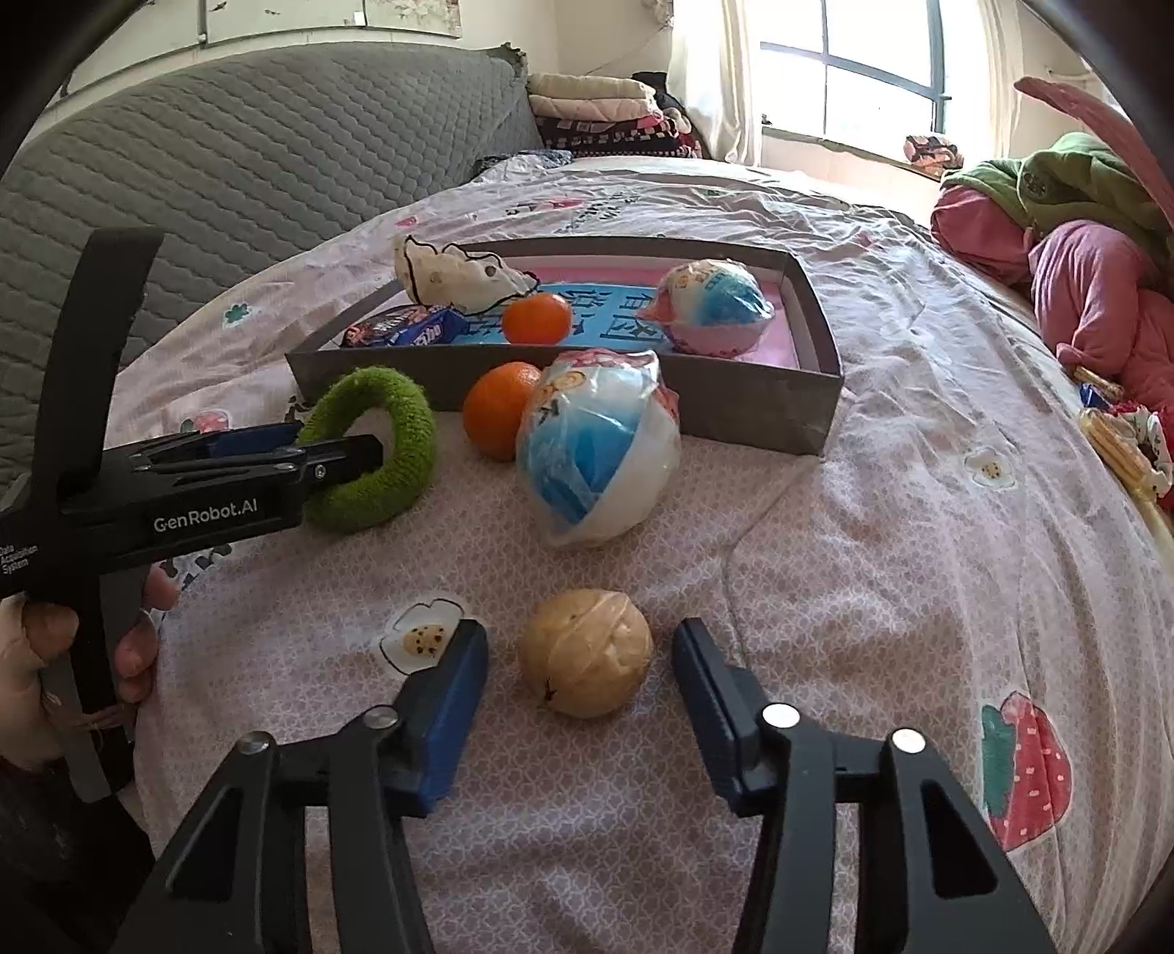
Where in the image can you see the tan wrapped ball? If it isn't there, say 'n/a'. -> (585,652)
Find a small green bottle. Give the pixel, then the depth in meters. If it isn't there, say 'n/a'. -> n/a
